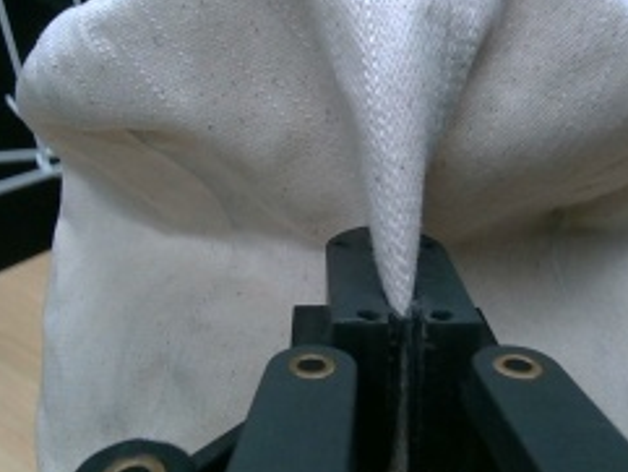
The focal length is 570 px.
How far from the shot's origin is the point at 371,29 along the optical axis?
9.0cm

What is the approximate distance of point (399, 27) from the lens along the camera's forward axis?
0.090 m

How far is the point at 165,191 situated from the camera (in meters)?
0.158

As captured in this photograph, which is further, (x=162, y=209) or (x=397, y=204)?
(x=162, y=209)

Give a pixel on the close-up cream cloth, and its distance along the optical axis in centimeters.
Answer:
[366,95], 9.2 centimeters

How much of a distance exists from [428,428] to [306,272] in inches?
2.68

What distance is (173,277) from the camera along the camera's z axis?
0.162m

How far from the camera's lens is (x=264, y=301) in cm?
14.6

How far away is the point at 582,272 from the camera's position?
0.536ft

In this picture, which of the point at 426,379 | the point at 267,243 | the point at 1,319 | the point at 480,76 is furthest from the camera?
the point at 1,319

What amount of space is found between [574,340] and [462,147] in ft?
0.264

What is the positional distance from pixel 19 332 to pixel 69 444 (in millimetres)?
408

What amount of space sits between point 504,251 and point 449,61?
7.8 cm

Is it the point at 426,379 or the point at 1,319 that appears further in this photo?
the point at 1,319

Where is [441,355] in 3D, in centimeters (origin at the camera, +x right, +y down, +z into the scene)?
(1.8, 1.7, 7.9)

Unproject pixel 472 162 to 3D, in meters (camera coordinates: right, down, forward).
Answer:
(0.033, -0.015, 0.118)

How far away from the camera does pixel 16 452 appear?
393 millimetres

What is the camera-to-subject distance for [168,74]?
0.124 meters
